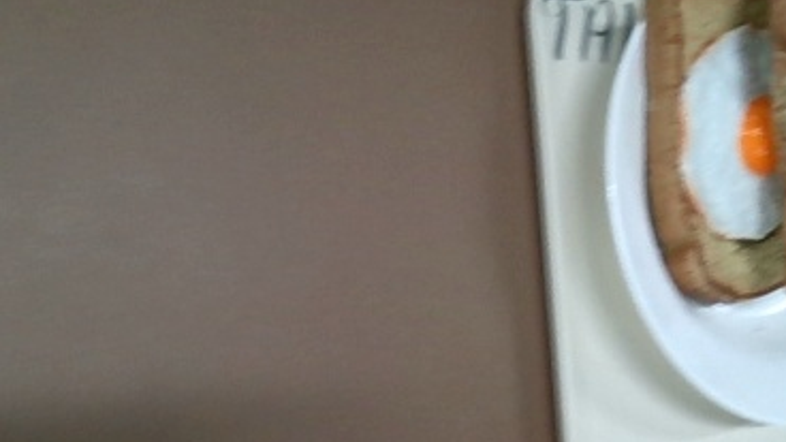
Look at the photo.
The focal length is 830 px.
[request] In a selfie-style mirrored version of this photo, is the fried egg @ 729,156 on the left side?
(a) no
(b) yes
[reply] b
[request] If the image is split into two equal columns numbered 0 and 1 from the left, which holds the fried egg @ 729,156, column 0 or column 1?
(a) column 0
(b) column 1
[reply] b
